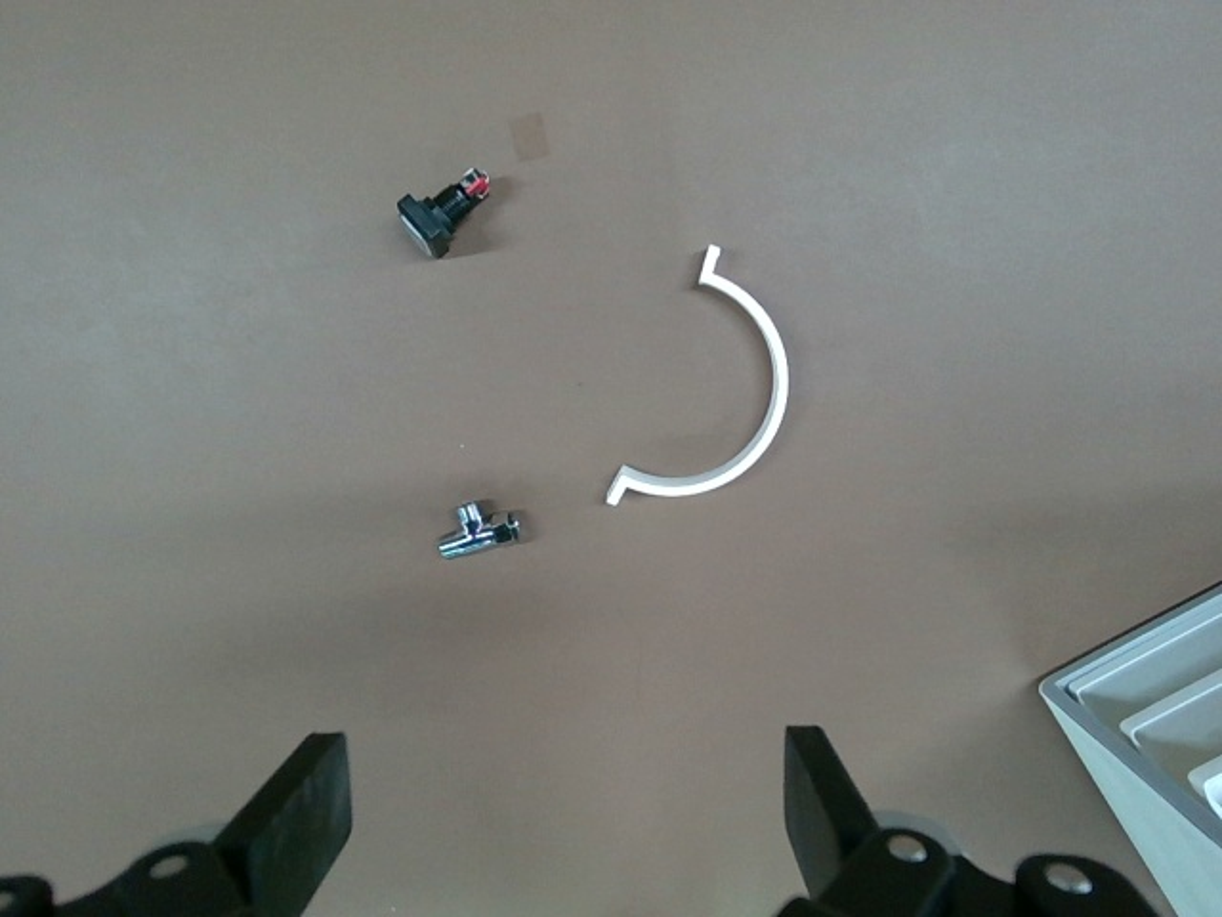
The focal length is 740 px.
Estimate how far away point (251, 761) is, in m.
0.61
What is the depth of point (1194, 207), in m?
0.50
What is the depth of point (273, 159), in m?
0.52
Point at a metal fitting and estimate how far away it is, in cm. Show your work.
Pixel: (482, 533)
Edges: (448, 533), (516, 516)
Size in the image = √((516 - 448)² + (533 - 516)²) = 70 px
Real size ≈ 5.5 cm
Depth = focal length × real size / size in the image = 740 × 5.5 / 70 = 58.1 cm
